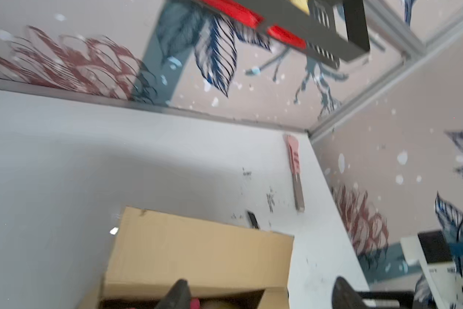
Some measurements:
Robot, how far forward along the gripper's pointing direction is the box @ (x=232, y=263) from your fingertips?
15.2 cm

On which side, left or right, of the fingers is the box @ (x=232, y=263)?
Left

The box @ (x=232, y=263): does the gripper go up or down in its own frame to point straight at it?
Down

